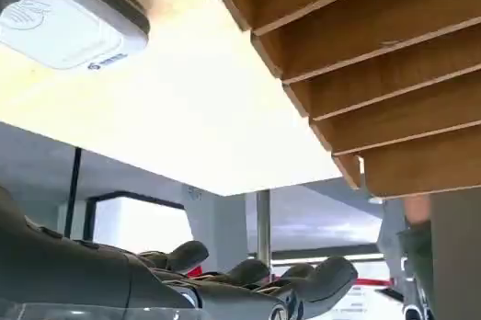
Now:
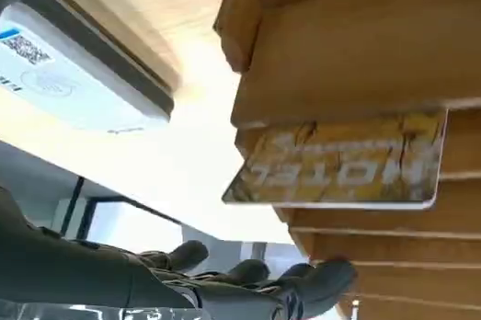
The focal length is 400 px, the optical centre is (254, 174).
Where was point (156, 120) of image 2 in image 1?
[135, 42]
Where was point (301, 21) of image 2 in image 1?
out of view
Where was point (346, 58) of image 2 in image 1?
out of view
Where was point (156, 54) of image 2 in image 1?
out of view
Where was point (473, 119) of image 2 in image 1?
out of view
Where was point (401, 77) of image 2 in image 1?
out of view
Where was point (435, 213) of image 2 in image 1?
[420, 15]
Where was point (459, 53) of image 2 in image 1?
out of view
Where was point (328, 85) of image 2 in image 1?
out of view
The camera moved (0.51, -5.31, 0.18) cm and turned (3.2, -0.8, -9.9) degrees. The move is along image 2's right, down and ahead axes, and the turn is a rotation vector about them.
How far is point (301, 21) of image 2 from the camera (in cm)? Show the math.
In image 1: out of view, so can't triangulate
Depth ≈ 14.4 cm
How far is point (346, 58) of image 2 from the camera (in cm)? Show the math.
In image 1: out of view, so can't triangulate
Depth ≈ 12.5 cm
